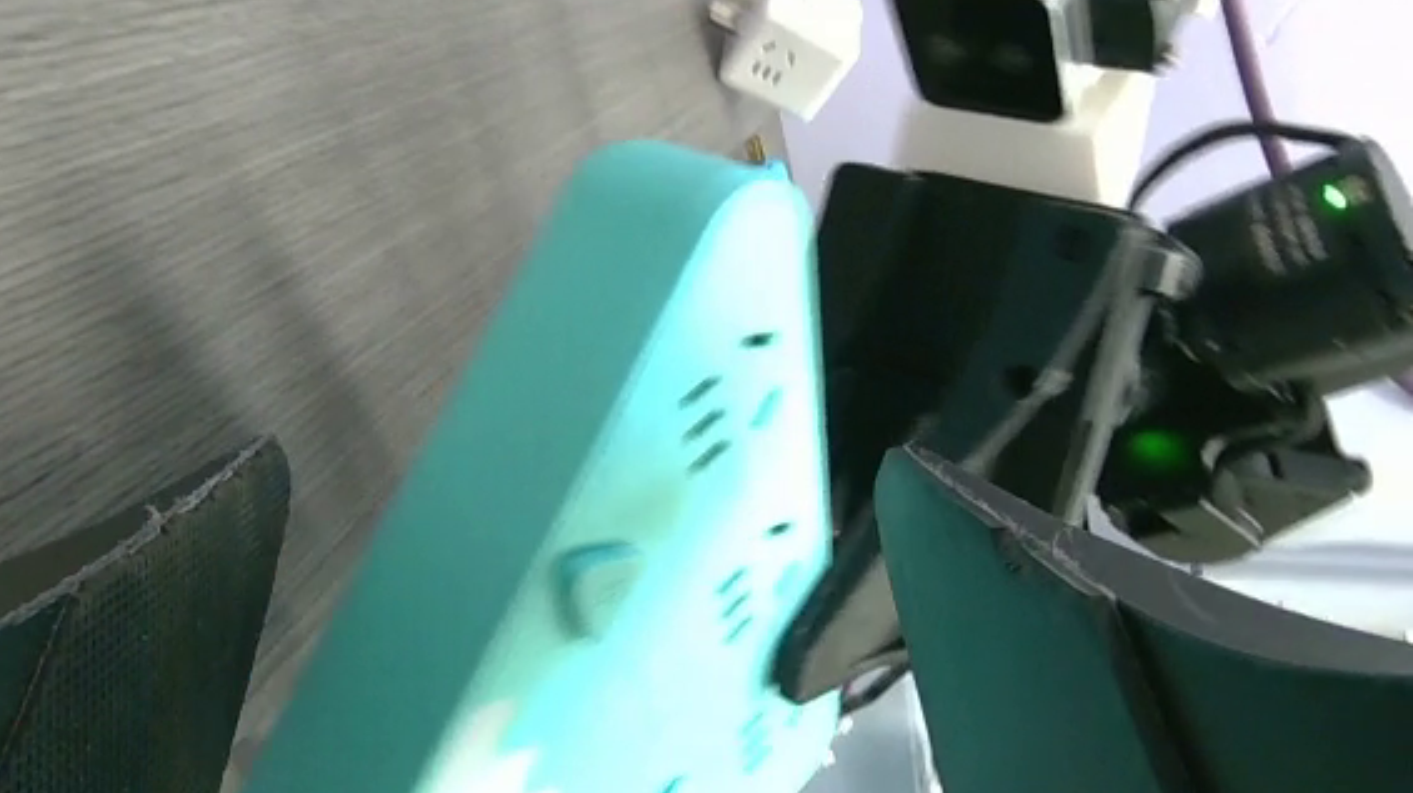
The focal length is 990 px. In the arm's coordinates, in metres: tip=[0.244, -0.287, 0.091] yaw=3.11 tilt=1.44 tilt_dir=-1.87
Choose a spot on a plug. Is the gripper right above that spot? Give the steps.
Plug: at (794, 46)
Going straight down, the gripper lands at: (593, 466)
Error right in the image ≈ 0.286 m
Error up in the image ≈ 0.302 m
Image right, in the arm's axes = (cos(yaw), sin(yaw)) = (cos(3.11), sin(3.11)) = (-1.000, 0.032)
Image up, in the arm's axes = (-sin(yaw), cos(yaw)) = (-0.032, -1.000)
Move = error right · image right + error up · image up = 0.286 · (-1.000, 0.032) + 0.302 · (-0.032, -1.000) = (-0.296, -0.293) m
Target = tip + move = (0.244, -0.287) + (-0.296, -0.293) = (-0.052, -0.580) m
Length of the move = √((-0.296)² + (-0.293)²) = 0.416 m
Lined up (within 0.02 m)? 0.416 ≥ 0.02, so no
